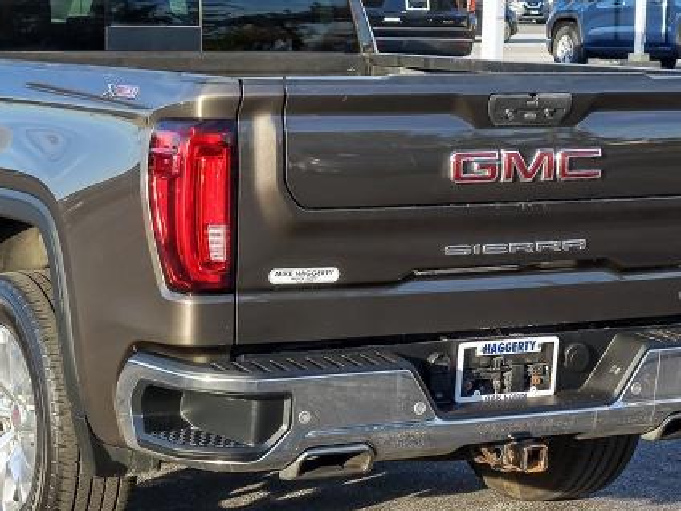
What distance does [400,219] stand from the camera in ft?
15.1

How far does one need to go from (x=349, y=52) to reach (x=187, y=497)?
6.89ft

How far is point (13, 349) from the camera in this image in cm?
516

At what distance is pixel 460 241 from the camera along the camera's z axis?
4.73m

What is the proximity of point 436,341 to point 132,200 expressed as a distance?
36.1 inches

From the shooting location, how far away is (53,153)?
194 inches

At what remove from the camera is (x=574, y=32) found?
3143 centimetres

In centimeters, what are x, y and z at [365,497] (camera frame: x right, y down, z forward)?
(9, 84, 608)

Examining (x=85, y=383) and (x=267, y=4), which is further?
(x=267, y=4)

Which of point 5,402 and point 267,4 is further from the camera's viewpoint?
point 267,4

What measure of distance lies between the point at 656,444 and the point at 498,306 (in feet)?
7.43

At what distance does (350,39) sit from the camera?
7.16 meters

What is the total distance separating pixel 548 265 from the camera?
4922 millimetres

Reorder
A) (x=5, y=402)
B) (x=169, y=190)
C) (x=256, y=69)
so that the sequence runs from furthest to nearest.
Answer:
(x=256, y=69), (x=5, y=402), (x=169, y=190)

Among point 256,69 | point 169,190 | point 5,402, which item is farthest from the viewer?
point 256,69

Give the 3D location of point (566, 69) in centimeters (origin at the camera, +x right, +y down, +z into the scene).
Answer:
(73, -60, 564)

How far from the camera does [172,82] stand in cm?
450

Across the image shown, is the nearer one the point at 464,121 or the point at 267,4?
the point at 464,121

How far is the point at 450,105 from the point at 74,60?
2238mm

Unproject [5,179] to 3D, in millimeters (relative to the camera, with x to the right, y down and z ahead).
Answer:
(-989, -225, 5159)

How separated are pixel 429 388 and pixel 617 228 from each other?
0.72 m

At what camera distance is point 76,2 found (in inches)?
258

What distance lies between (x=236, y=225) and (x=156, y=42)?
8.05ft
